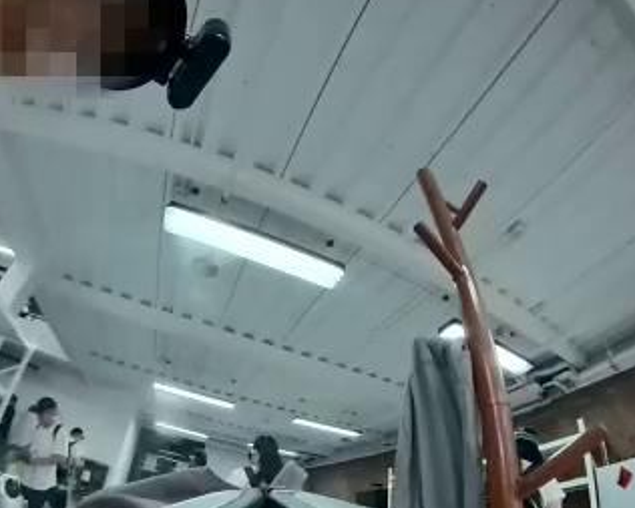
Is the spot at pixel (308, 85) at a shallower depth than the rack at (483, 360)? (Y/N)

N

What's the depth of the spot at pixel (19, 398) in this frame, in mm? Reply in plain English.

The estimated depth of the spot at pixel (19, 398) from the camera is 3306 millimeters.

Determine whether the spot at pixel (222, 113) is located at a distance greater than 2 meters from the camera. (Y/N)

N

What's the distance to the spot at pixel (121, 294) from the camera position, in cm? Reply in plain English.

From the lens, the spot at pixel (121, 294) is about 285.1 centimeters away.

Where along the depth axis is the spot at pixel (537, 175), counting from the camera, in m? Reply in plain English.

The depth of the spot at pixel (537, 175) is 1.767 meters.

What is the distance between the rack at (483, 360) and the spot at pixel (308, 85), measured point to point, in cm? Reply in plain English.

Measured point to point, the rack at (483, 360) and the spot at pixel (308, 85) are 161.8 centimeters apart.

